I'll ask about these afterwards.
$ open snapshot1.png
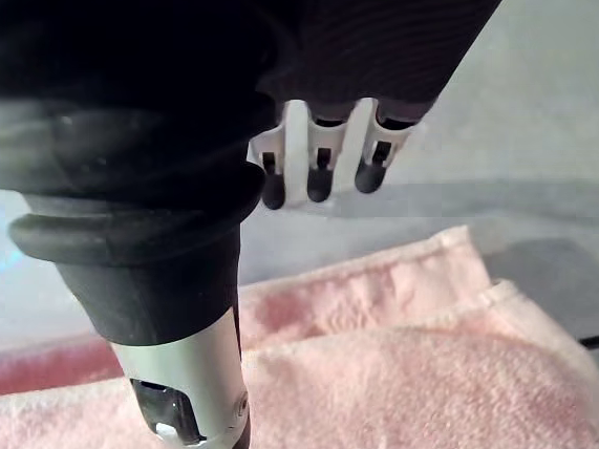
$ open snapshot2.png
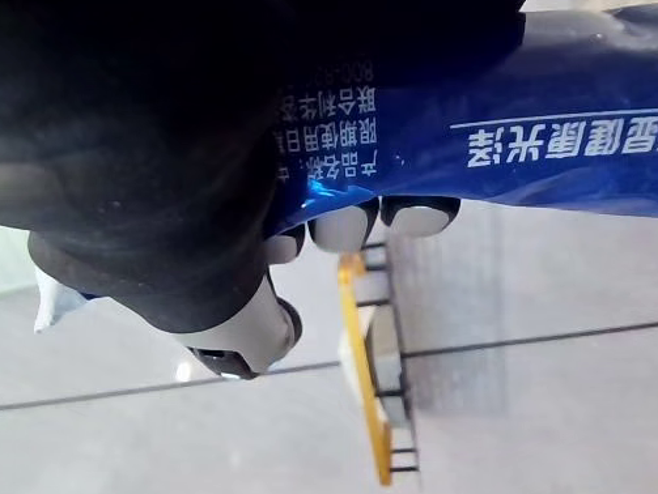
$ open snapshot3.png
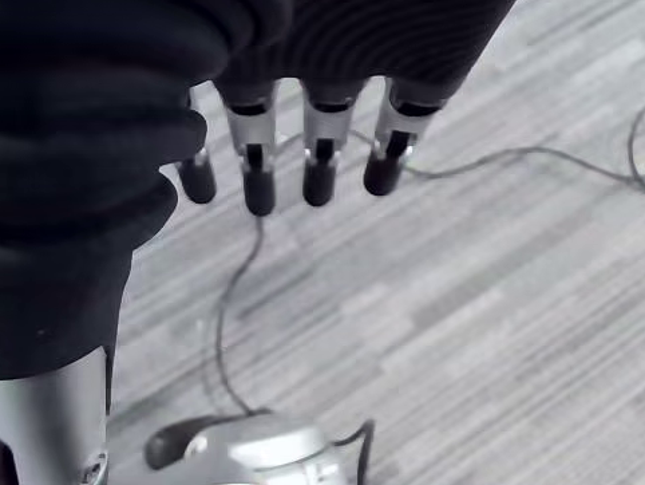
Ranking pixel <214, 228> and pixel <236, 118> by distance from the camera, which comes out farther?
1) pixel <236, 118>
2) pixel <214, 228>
2
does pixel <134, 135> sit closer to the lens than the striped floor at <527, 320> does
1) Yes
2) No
1
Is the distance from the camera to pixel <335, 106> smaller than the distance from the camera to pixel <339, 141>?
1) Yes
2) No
1
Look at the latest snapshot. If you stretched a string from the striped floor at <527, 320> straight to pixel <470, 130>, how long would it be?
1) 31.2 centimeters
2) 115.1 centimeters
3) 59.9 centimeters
1
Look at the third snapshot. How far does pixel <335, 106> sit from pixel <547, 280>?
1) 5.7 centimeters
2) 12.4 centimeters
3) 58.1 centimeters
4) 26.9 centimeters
3
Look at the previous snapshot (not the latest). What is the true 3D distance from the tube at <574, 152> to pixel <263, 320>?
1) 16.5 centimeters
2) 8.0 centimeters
2
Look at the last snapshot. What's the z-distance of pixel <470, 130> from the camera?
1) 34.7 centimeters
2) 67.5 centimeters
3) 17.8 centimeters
2
